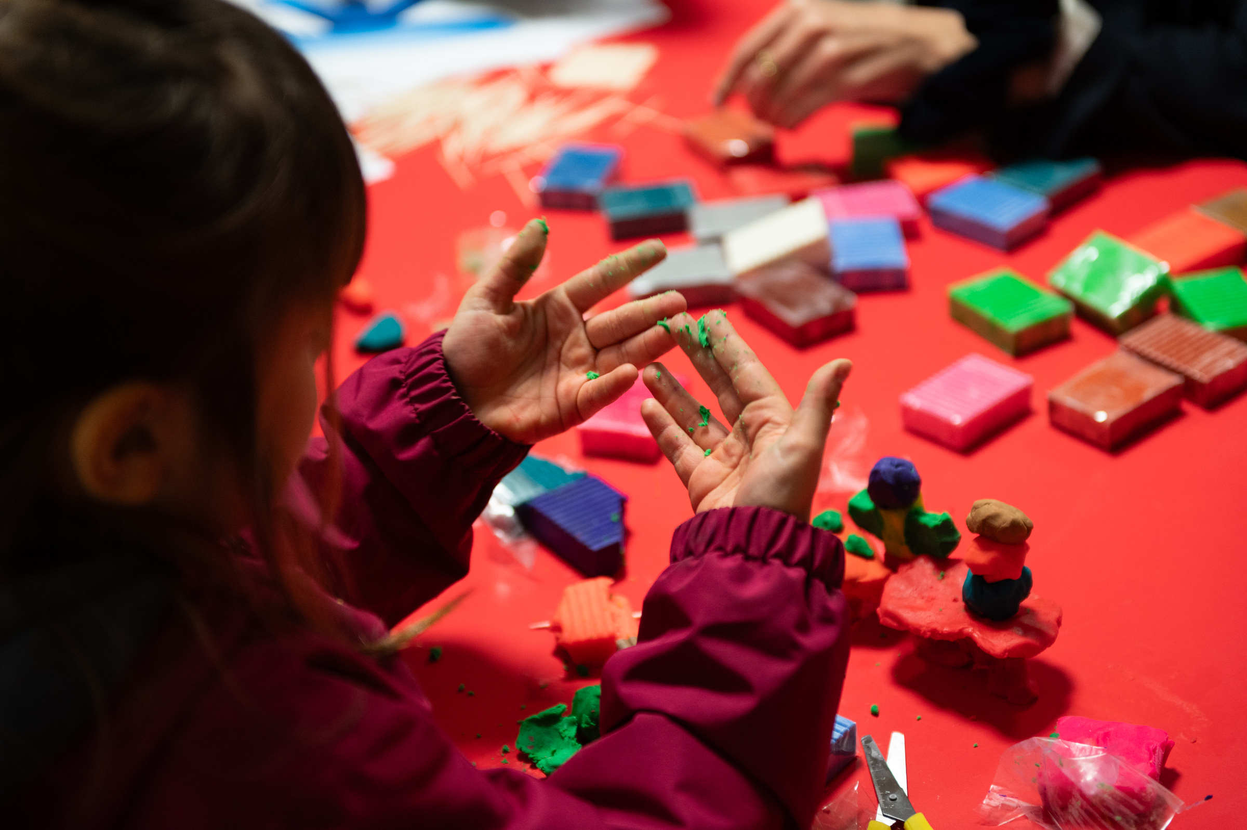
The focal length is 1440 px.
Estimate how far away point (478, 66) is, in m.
1.175
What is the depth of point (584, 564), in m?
0.675
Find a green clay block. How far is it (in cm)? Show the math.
Position in the image: (1010, 311)
Opposite edges: (948, 293), (1069, 327)
Size in pixels = sqrt((1069 - 948)^2 + (327 - 293)^2) = 126 px
Real size ≈ 6.9 cm
Distance from the camera = focal length * real size / size in pixels = 1440 * 6.9 / 126 = 78.9 cm
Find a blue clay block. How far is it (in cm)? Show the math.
Position in the image: (989, 211)
Opposite edges: (927, 202), (1046, 219)
Size in pixels = sqrt((1046 - 927)^2 + (219 - 202)^2) = 120 px
Real size ≈ 7.4 cm
Distance from the camera = focal length * real size / size in pixels = 1440 * 7.4 / 120 = 88.8 cm
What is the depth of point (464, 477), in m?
0.626
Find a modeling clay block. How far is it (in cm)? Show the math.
Position in the image: (1115, 399)
Opposite edges: (1048, 415), (1183, 384)
Size in pixels = sqrt((1183 - 1048)^2 + (415 - 384)^2) = 139 px
Real size ≈ 6.9 cm
Distance from the camera = focal length * real size / size in pixels = 1440 * 6.9 / 139 = 71.5 cm
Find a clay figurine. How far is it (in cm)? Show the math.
Position in the image: (902, 514)
Opposite edges: (871, 470), (939, 558)
Size in pixels = sqrt((939 - 871)^2 + (558 - 470)^2) = 111 px
Real size ≈ 4.9 cm
Distance from the camera = focal length * real size / size in pixels = 1440 * 4.9 / 111 = 63.6 cm
